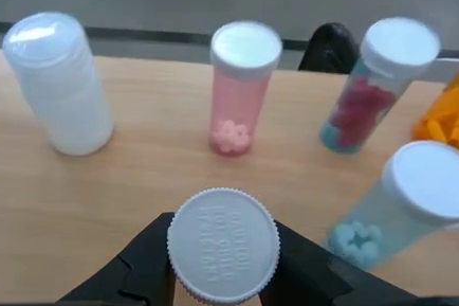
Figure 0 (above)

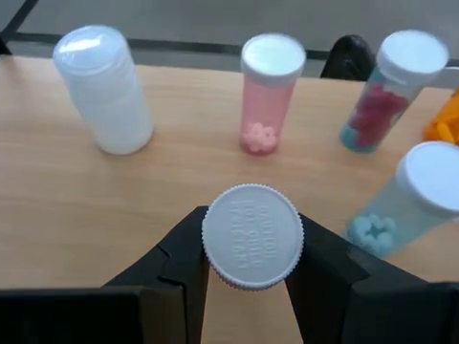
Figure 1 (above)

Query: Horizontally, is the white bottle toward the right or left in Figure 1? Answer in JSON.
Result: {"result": "left"}
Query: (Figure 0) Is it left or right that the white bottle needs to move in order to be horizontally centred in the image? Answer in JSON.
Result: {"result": "right"}
